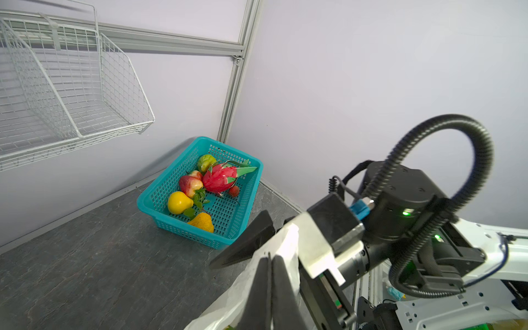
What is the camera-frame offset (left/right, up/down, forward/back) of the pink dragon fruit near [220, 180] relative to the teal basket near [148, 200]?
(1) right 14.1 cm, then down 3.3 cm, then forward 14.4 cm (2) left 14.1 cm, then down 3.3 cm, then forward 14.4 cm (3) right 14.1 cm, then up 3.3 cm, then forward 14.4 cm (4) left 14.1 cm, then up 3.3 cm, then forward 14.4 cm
3
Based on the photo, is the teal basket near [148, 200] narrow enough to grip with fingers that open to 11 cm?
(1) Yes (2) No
2
